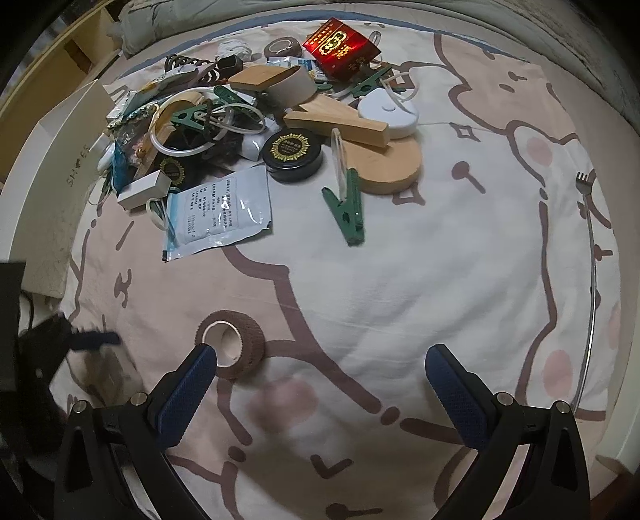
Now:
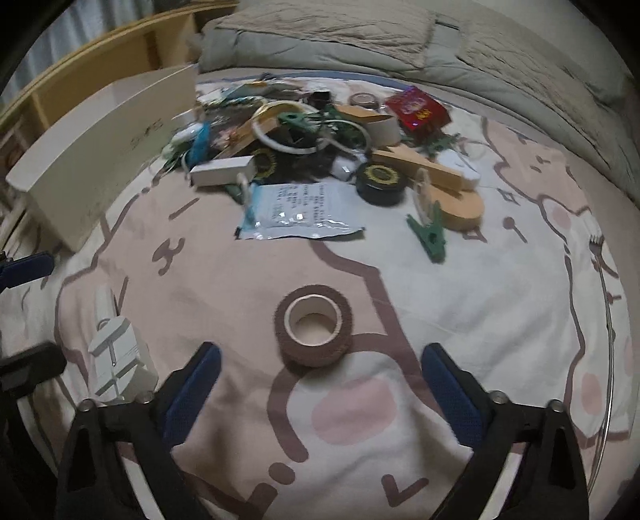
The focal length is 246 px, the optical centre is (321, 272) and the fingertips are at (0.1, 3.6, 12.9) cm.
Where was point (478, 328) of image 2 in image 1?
[399, 319]
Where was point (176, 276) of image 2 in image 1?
[132, 307]
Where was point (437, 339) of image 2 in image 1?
[351, 337]
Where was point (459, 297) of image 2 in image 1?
[378, 286]
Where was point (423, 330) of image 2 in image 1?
[332, 330]
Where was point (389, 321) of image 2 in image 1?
[296, 325]
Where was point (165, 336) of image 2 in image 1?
[136, 359]
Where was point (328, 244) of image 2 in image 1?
[240, 248]
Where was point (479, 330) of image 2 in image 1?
[400, 321]
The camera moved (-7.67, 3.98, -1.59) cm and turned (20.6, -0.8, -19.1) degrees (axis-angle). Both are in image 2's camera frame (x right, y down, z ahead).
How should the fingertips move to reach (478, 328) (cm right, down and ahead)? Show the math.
In image 1: (399, 319)
Lens distortion: too large to triangulate
Depth by eye ≈ 12.5 cm
Right of the camera ≈ 9.6 cm
Down from the camera ≈ 3.4 cm
Offset = (right, down, depth) - fingertips = (9.6, 3.4, 12.5) - (0.1, 3.6, 12.9) = (9.5, -0.2, -0.4) cm
Would closing now pinch that exact spot? no
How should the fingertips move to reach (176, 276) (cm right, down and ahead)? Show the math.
In image 1: (132, 307)
Lens distortion: too large to triangulate
Depth by eye ≈ 13.8 cm
Right of the camera ≈ -9.3 cm
Down from the camera ≈ 0.3 cm
Offset = (right, down, depth) - fingertips = (-9.3, 0.3, 13.8) - (0.1, 3.6, 12.9) = (-9.4, -3.3, 0.9) cm
Would closing now pinch that exact spot? no
